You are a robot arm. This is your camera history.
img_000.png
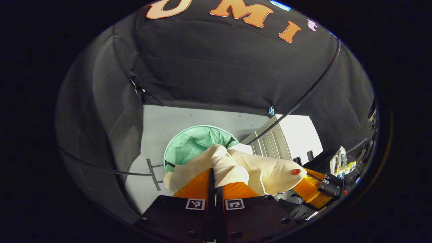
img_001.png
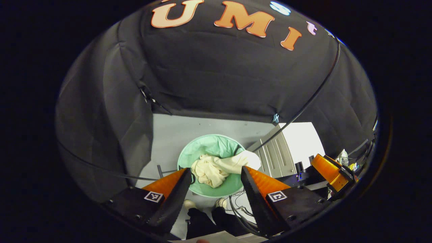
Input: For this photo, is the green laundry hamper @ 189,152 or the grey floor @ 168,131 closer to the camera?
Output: green laundry hamper
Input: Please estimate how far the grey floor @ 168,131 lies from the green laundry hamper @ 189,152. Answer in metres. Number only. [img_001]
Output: 0.647
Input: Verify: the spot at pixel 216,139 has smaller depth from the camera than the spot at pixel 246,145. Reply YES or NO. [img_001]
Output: YES.
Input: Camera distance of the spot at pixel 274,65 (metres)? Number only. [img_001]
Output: 0.697
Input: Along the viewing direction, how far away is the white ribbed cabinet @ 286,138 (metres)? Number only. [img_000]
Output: 0.510
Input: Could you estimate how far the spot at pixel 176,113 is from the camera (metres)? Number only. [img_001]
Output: 1.218
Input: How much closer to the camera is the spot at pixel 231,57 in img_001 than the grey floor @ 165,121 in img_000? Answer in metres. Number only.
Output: 0.405
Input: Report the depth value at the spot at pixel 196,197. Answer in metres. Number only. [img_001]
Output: 0.710
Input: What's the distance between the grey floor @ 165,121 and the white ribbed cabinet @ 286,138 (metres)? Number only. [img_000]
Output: 1.090
